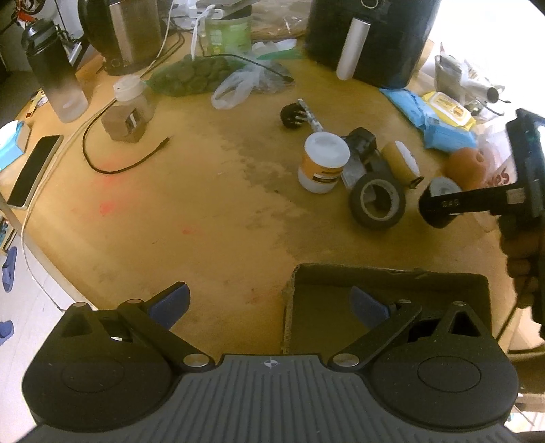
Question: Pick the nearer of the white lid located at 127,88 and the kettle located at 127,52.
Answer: the white lid

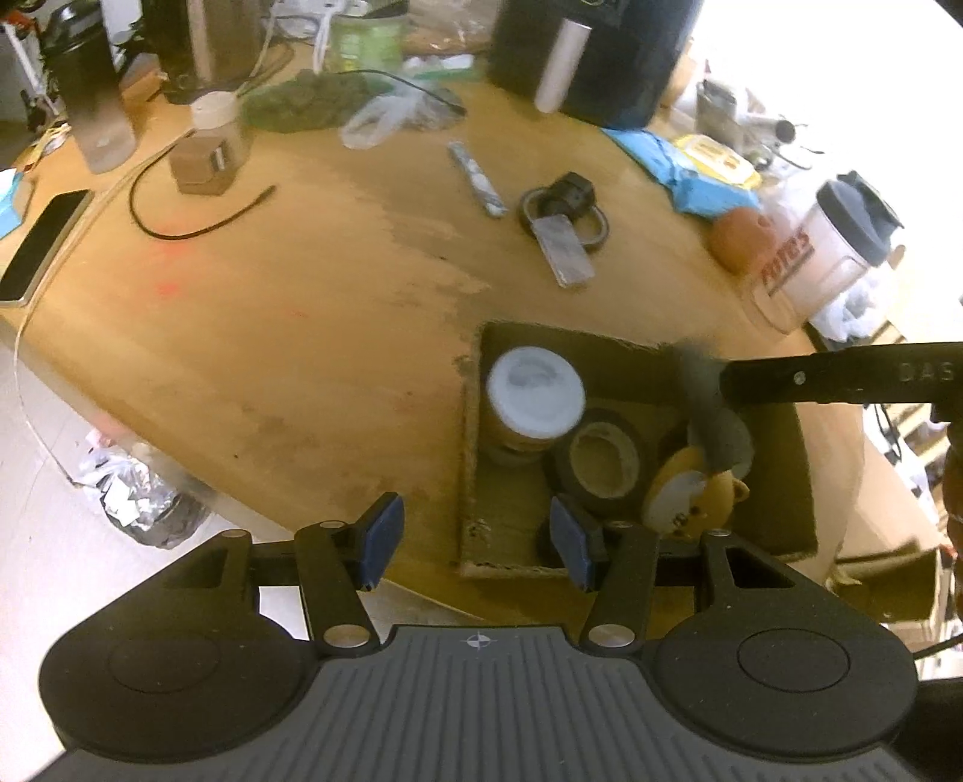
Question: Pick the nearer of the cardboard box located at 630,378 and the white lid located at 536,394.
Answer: the white lid

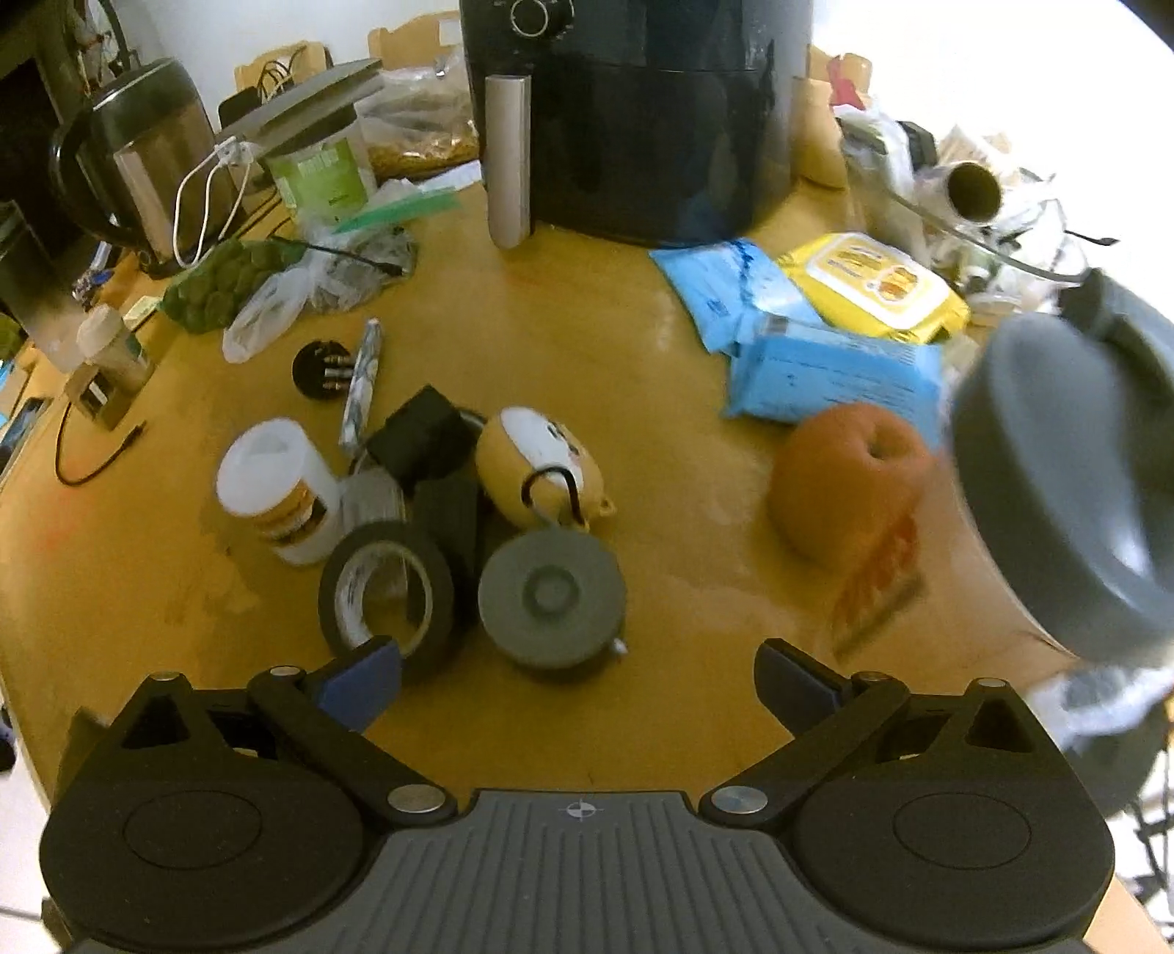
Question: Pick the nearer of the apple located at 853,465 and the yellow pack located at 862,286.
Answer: the apple

